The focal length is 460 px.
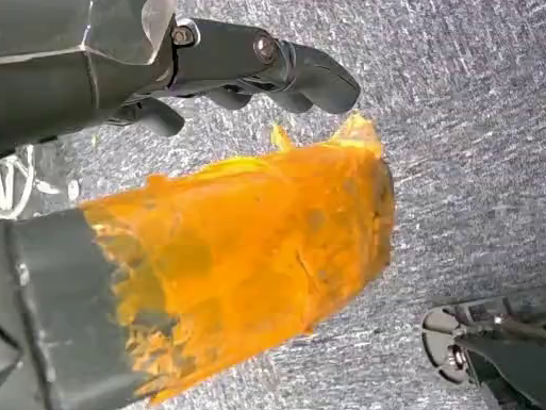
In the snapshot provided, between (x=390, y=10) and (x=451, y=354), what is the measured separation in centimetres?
40.2

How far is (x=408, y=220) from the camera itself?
565 millimetres

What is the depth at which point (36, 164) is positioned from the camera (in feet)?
3.506

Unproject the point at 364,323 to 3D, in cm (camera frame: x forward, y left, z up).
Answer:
(61.3, -12.1, -15.8)

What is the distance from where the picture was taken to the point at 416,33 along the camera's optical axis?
1.797ft

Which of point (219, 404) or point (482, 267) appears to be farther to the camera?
point (219, 404)

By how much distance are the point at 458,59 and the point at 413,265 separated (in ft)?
0.799

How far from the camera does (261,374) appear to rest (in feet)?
2.349

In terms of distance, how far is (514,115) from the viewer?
0.493 meters

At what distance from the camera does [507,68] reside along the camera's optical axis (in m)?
0.494

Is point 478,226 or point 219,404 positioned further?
point 219,404

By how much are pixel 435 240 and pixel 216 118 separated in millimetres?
382

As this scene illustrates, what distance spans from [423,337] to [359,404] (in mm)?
150

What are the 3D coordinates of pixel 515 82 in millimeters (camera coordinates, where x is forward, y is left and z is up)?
(491, -252, 127)

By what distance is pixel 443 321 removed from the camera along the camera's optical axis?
53.7 centimetres

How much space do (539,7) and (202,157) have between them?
19.28 inches

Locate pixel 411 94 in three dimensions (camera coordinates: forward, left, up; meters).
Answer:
(0.555, -0.163, 0.132)

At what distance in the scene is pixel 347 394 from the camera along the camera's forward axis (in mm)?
635

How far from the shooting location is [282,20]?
65.4 cm

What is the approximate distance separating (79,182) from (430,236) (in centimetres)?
74.1
